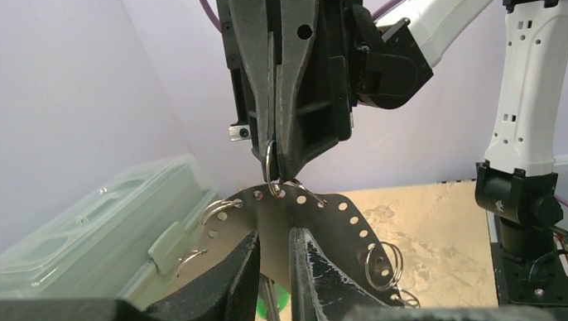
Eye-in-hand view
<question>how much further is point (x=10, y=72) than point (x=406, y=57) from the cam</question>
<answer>Roughly 14.4 inches.</answer>
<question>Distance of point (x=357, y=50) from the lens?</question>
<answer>The camera is 11.3 inches from point (x=357, y=50).</answer>
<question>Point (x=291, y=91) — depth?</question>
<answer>Roughly 6.4 inches from the viewpoint.</answer>
